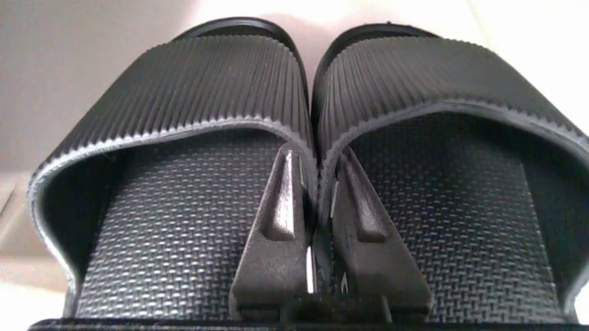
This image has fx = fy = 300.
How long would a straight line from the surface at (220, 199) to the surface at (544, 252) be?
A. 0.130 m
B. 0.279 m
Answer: A. 0.130 m
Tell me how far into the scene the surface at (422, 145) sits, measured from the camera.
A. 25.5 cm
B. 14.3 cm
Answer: B. 14.3 cm
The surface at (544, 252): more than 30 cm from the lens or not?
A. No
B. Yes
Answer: A. No
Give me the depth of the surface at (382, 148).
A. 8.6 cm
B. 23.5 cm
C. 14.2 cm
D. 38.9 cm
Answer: C. 14.2 cm
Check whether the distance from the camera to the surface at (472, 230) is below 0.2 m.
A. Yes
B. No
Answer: A. Yes
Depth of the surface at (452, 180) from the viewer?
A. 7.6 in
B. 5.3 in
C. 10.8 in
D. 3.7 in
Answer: B. 5.3 in
